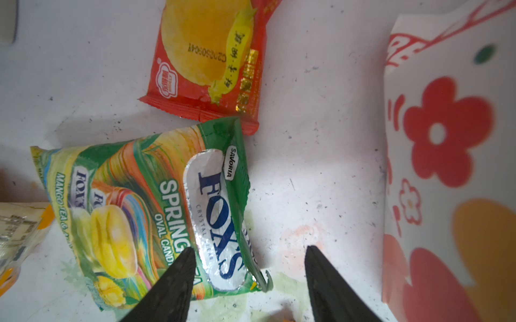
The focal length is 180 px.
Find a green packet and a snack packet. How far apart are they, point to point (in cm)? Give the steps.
Green packet: at (151, 196), depth ~ 11.3 cm
Snack packet: at (205, 84), depth ~ 12.0 cm
Difference in the image plane ~ 7.5 cm
Depth difference = 12.0 - 11.3 = 0.7 cm
Straight-line distance = sqrt(difference in the image plane**2 + depth difference**2) = sqrt(7.5**2 + 0.7**2) = 7.5 cm
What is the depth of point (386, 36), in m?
0.128
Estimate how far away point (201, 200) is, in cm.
11.4
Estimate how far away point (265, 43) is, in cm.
11.5
